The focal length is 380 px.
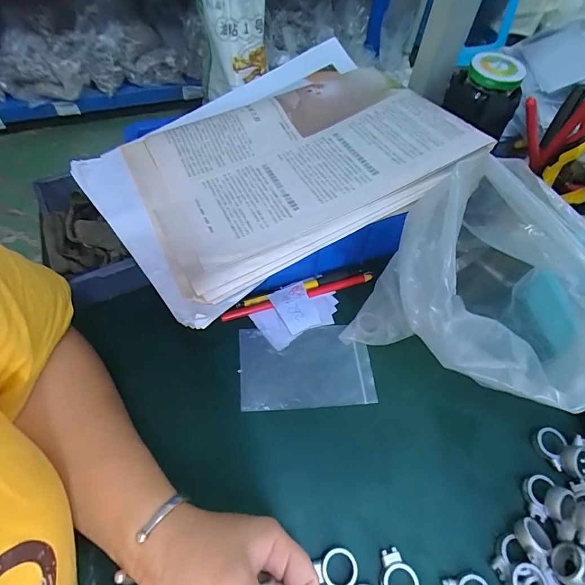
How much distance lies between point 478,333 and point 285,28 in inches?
59.76

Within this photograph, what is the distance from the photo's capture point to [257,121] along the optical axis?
377 millimetres

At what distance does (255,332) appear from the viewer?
372 mm

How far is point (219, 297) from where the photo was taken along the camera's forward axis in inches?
10.85

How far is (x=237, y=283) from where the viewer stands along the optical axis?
27.6 cm

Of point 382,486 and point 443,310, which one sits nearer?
point 443,310

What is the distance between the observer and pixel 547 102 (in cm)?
39.7

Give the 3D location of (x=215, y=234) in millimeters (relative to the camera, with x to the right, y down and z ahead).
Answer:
(-63, -47, 308)

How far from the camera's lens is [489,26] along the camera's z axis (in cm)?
150.0

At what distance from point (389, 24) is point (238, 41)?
537mm

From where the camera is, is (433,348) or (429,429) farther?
(429,429)

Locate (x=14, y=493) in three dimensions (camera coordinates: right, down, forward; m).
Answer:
(-0.139, 0.101, 0.189)

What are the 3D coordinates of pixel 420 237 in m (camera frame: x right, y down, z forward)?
(0.094, -0.040, 0.276)

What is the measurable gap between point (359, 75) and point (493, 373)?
325 millimetres

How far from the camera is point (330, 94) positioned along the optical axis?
1.283 feet

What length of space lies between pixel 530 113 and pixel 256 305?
0.30m

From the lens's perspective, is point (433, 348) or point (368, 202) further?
point (368, 202)

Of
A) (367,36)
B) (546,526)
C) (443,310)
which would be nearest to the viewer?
(443,310)

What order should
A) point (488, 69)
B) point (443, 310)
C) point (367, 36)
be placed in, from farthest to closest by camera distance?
point (367, 36), point (488, 69), point (443, 310)

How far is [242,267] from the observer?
279 mm

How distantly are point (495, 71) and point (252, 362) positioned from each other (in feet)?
1.10

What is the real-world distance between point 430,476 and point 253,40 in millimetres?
1549

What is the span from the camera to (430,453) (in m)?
0.32
